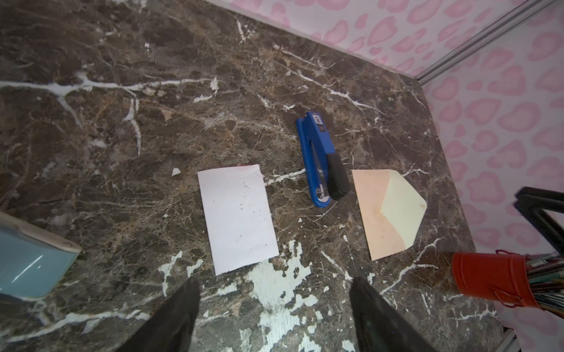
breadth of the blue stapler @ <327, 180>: 5.6 cm
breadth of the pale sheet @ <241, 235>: 8.5 cm
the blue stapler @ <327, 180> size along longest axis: 14.1 cm
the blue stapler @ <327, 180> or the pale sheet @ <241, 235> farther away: the blue stapler
